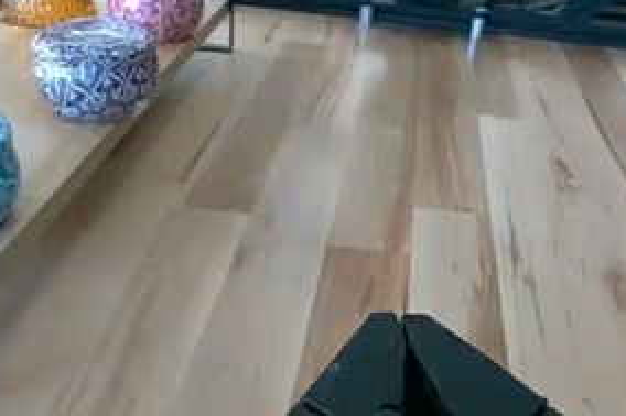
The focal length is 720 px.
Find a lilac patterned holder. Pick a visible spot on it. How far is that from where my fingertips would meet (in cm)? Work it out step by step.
Where the fingertips would meet: at (405, 364), depth ~ 11.0 cm
Lilac patterned holder: at (93, 53), depth ~ 34.9 cm
Ahead = object depth - fingertip depth = 34.9 - 11.0 = 23.9 cm
Right of the fingertips ~ -13.1 cm
Down from the fingertips ~ -11.0 cm
Distance = sqrt(ahead**2 + right**2 + down**2) = sqrt(23.9**2 + (-13.1)**2 + (-11.0)**2) = 29.4 cm
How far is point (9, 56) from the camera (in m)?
0.436
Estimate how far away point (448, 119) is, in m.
0.520
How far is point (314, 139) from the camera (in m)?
0.473
